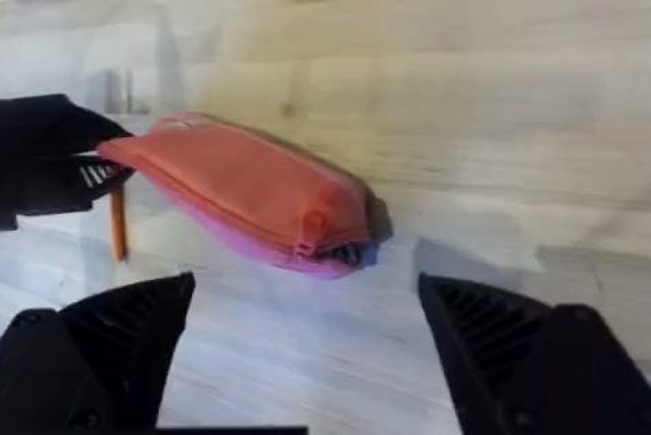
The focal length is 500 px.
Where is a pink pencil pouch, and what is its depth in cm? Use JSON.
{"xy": [276, 203], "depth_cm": 32.3}
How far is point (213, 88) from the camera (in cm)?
44.5
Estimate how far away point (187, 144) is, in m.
0.361
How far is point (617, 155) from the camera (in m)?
0.278
